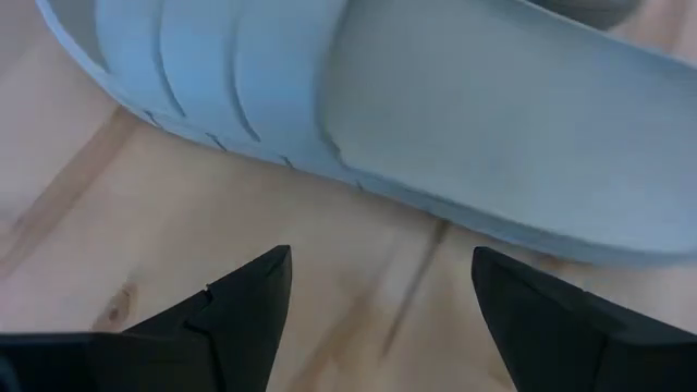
1. How far are pixel 432,277 and pixel 196,258 from each other? In metres, please. Roughly is fine.
0.09m
2. What depth would a depth sensor at the camera report for pixel 196,258? In metres, please. Roughly is fine.
0.14m
3. Distance from camera: which is greater, pixel 37,92 or pixel 19,305?
pixel 37,92
4. what's the real distance pixel 603,147 to pixel 37,92
In metres, please. Roughly is fine.
0.24m
5. Work out how far pixel 459,250 is from the camera's viewpoint. In metres, please. Roughly is fine.
0.14m
